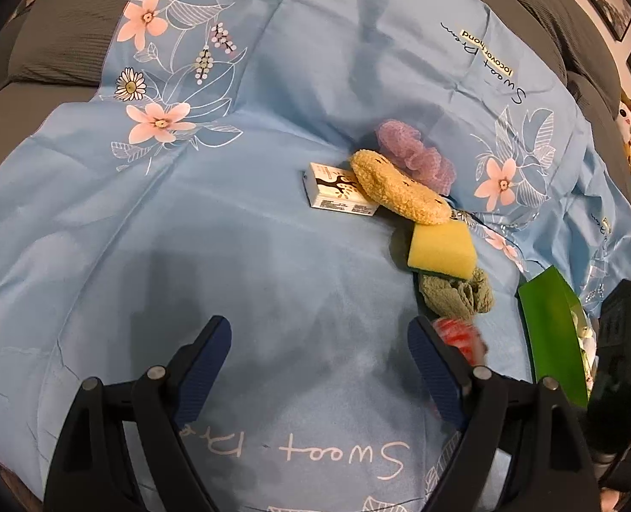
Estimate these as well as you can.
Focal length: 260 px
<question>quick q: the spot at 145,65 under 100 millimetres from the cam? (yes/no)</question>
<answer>No.</answer>
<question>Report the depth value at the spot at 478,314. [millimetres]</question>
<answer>It's roughly 240 millimetres from the lens.</answer>
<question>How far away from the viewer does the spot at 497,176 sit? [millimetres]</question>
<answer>Estimated at 304 millimetres.</answer>
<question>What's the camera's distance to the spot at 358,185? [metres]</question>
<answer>Roughly 0.256 metres.</answer>
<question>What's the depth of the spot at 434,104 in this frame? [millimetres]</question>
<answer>260 millimetres or so.</answer>
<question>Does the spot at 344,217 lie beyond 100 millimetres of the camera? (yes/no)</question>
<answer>Yes.</answer>
